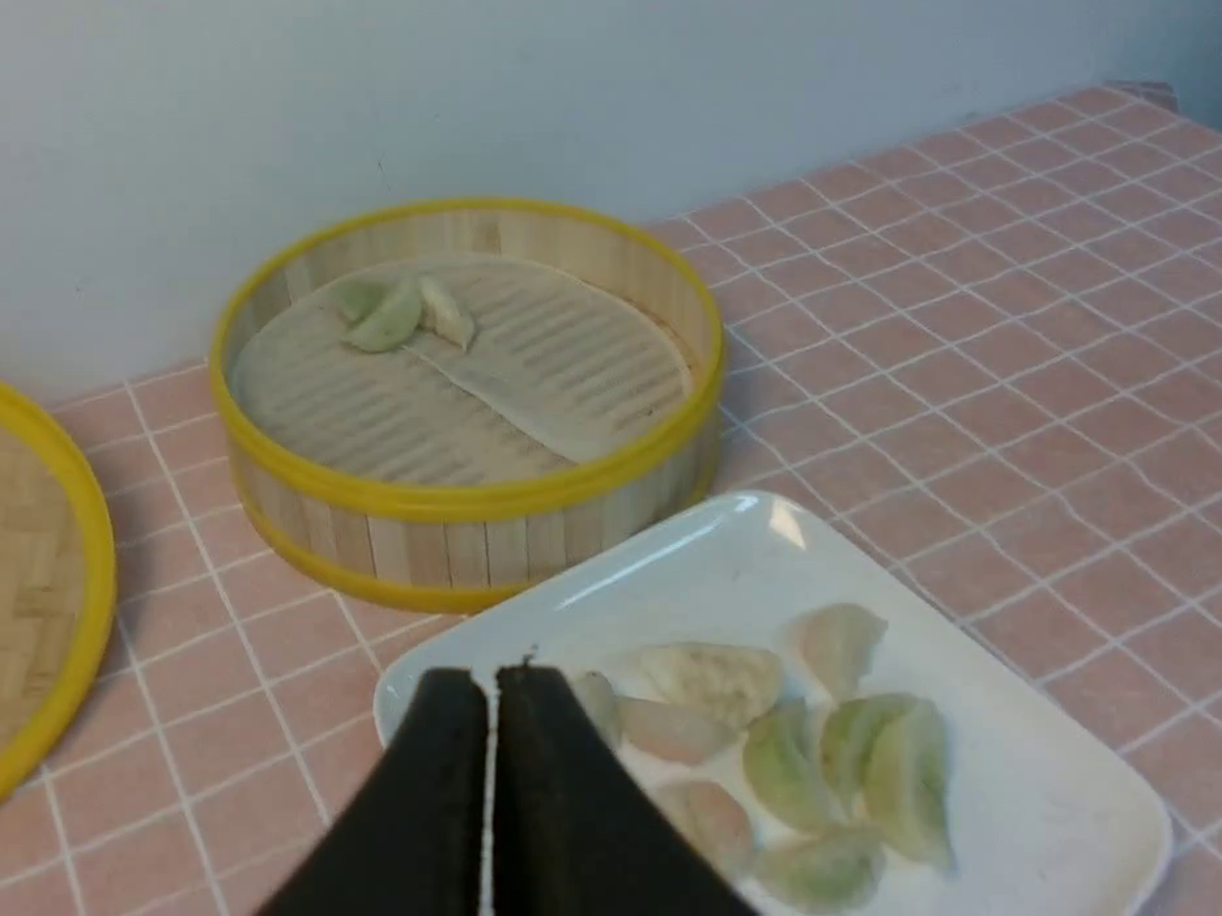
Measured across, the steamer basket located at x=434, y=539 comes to 24.6 cm.
